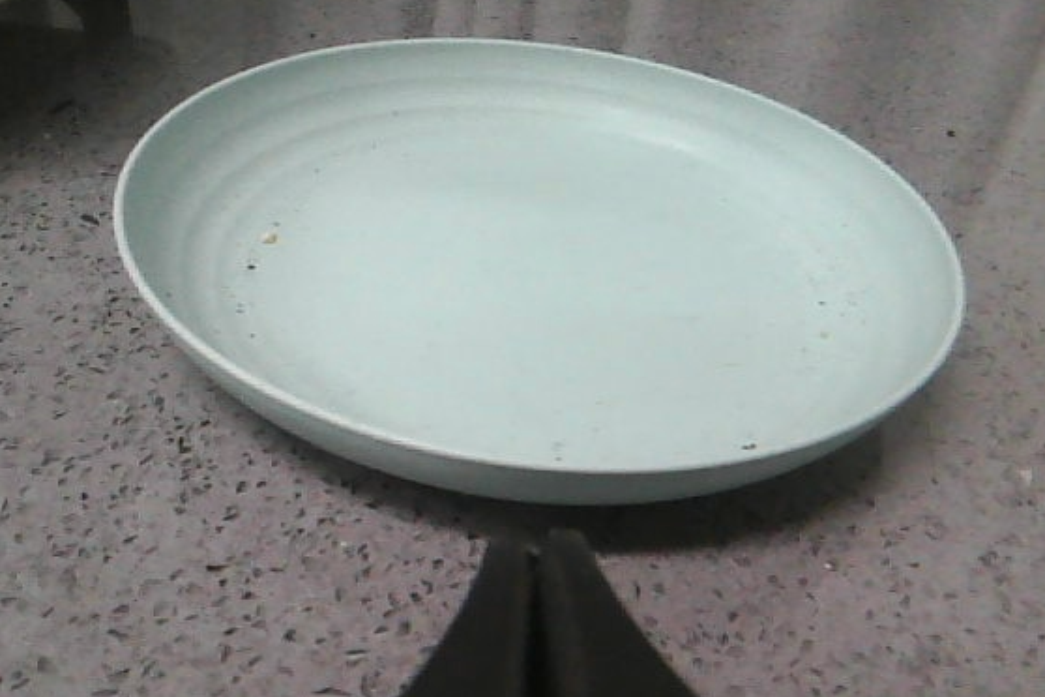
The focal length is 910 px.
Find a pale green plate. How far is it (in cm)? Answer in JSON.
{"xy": [529, 272], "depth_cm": 24.9}
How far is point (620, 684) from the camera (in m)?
0.08
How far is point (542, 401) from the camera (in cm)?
20.9
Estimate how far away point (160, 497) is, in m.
0.18
